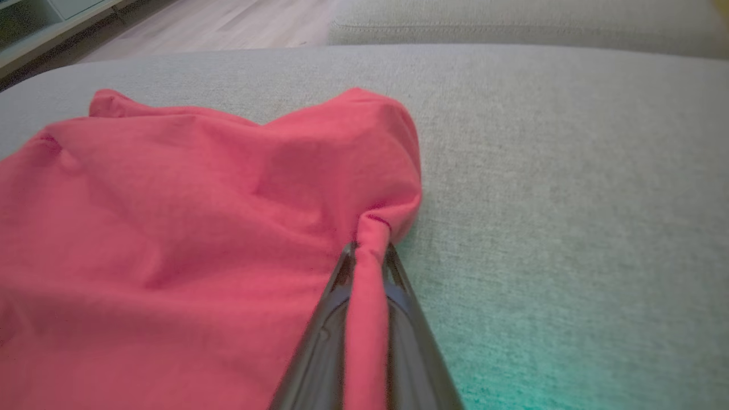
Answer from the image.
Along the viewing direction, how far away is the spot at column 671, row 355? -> 82 mm
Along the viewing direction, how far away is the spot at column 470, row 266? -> 106 mm
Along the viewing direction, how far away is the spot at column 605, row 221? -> 110 mm
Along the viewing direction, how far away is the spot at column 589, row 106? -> 157 mm
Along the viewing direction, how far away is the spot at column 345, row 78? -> 205 mm
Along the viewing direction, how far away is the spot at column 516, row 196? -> 122 mm
